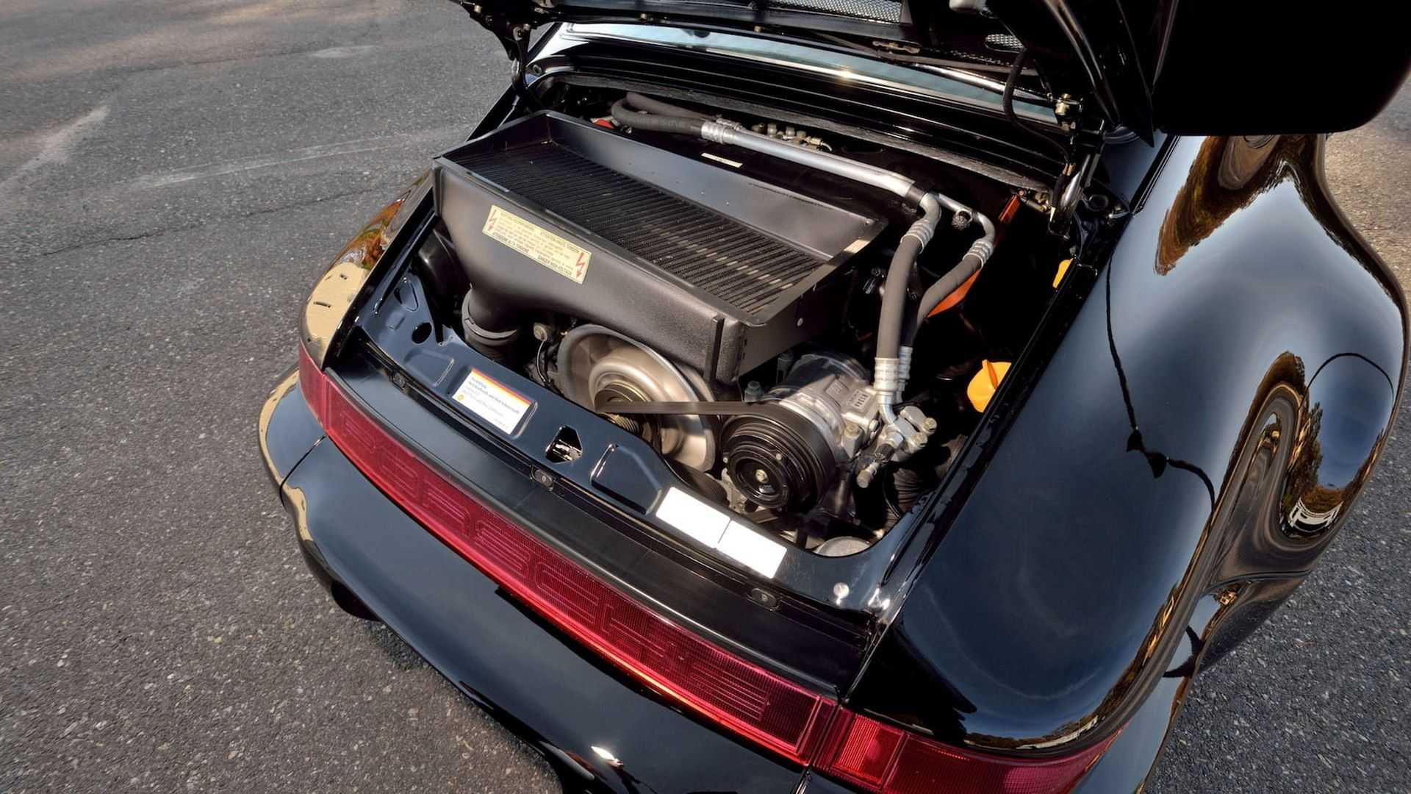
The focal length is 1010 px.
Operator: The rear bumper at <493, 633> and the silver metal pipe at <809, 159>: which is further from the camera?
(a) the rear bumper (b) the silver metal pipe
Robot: (b)
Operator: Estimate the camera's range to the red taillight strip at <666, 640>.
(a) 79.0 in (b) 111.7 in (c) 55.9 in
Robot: (c)
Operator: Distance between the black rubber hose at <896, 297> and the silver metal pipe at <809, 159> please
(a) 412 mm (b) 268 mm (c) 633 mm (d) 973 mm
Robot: (a)
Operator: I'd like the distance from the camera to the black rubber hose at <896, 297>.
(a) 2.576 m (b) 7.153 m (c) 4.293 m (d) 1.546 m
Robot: (d)
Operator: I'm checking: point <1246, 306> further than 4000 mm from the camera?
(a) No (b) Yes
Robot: (a)
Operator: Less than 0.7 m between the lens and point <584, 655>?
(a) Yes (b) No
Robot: (b)
